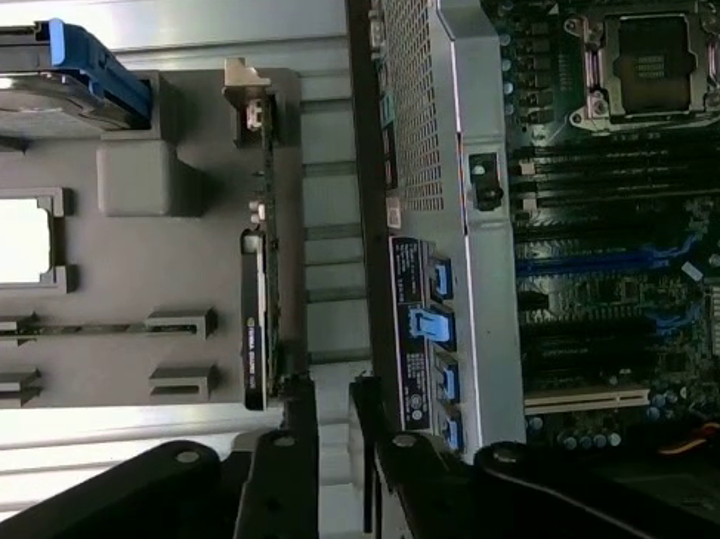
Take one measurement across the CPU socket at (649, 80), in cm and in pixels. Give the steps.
Physical size ~ 7.4 cm
Opposite edges: (645, 4), (652, 127)
Apparent size = sqrt((652 - 645)**2 + (127 - 4)**2) = 123 px
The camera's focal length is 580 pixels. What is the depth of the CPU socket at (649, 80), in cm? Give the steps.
Distance = focal length * physical size / apparent size = 580 * 7.4 / 123 = 34.9 cm
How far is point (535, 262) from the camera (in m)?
0.35
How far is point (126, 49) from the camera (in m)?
0.36
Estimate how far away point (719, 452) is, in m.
0.31
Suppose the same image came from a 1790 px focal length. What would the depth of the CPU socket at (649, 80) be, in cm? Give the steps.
Distance = focal length * physical size / apparent size = 1790 * 7.4 / 123 = 107.7 cm
